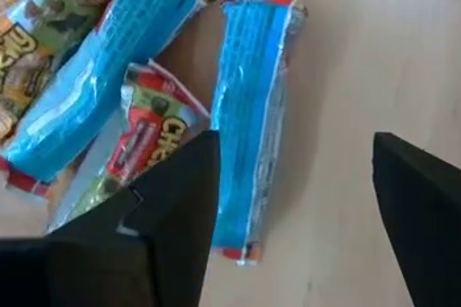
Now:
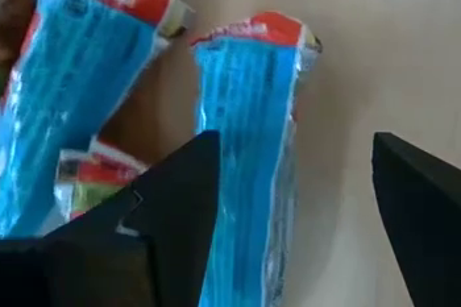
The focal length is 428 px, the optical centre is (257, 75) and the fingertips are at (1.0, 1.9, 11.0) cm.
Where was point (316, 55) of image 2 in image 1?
[303, 17]
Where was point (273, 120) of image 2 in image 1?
[271, 50]
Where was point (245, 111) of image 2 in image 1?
[253, 42]
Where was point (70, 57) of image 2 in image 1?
out of view
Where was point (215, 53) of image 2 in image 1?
[236, 7]
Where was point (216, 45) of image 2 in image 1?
[238, 2]
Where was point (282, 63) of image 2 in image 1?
[279, 13]
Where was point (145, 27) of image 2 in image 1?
out of view
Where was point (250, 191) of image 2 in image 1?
[251, 104]
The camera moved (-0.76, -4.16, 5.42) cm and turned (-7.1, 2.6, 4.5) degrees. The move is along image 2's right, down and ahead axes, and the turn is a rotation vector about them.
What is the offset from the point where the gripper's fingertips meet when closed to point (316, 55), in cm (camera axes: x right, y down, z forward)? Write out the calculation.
Same point in image 1: (303, 17)
Lens distortion: small
With the camera's turn undone = (303, 17) rotated by (7.1, -2.6, -4.5) degrees = (277, -41)
Parallax in y = -41 − 55 = -96 px
Pixels from centre = -41 − 75 = -116 px
Depth = (focal length × move down − pixels from centre × move ahead) / parallax = (428 × (-4.16) − (-116) × 5.42) / (-96) = (-1780.48 − (-628.72)) / (-96) = -1151.76 / (-96) = 12.0 cm
Right of the camera = (x − centre x) × depth / focal length = (316 − 257) × 12.0 / 428 = 1.7 cm
Down from the camera = (y − centre y) × depth / focal length = (55 − 75) × 12.0 / 428 = -0.6 cm
From the fingertips = (right, down, depth) − fingertips = (1.7, -0.6, 12.0) − (1.0, 1.9, 11.0) = (0.7, -2.5, 1.0) cm
Between the fingers? no
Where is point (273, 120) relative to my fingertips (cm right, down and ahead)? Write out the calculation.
Same point in image 1: (271, 50)
Lens distortion: small
With the camera's turn undone = (271, 50) rotated by (7.1, -2.6, -4.5) degrees = (247, -4)
Parallax in y = -4 − 120 = -124 px
Pixels from centre = -4 − 75 = -79 px
Depth = (focal length × move down − pixels from centre × move ahead) / parallax = (428 × (-4.16) − (-79) × 5.42) / (-124) = (-1780.48 − (-428.18)) / (-124) = -1352.3 / (-124) = 10.9 cm
Right of the camera = (x − centre x) × depth / focal length = (273 − 257) × 10.9 / 428 = 0.4 cm
Down from the camera = (y − centre y) × depth / focal length = (120 − 75) × 10.9 / 428 = 1.1 cm
From the fingertips = (right, down, depth) − fingertips = (0.4, 1.1, 10.9) − (1.0, 1.9, 11.0) = (-0.6, -0.8, -0.1) cm
Between the fingers? yes
